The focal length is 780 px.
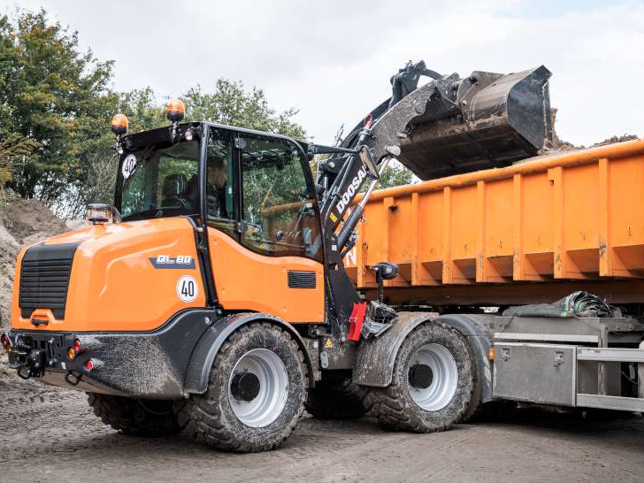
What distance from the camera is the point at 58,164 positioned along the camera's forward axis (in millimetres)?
25661

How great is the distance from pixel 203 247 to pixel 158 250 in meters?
0.41

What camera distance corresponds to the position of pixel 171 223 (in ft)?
20.9

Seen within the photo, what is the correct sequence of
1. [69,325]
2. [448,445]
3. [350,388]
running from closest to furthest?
[69,325]
[448,445]
[350,388]

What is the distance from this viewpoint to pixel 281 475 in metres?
5.67

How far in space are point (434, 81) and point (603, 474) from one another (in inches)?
183

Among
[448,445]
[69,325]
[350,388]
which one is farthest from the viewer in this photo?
[350,388]

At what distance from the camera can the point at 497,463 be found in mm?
6111

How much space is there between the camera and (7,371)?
36.6ft

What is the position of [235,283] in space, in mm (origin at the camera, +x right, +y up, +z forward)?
(-721, -351, 6550)

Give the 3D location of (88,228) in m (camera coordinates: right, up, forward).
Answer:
(-1.98, 0.11, 6.64)

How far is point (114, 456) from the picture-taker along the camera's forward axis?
21.0 ft

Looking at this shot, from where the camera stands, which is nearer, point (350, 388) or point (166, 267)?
point (166, 267)

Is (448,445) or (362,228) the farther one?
(362,228)

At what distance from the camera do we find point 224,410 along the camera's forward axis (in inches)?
240

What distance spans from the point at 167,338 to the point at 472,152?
4.64 meters

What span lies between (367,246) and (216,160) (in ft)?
11.2

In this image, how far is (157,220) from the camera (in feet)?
21.5

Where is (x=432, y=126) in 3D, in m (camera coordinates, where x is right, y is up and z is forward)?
(1.30, 1.36, 9.27)

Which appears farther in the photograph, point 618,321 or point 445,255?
point 445,255

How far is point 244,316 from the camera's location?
640 centimetres

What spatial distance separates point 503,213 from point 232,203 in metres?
3.08

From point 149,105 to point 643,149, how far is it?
25.9 meters
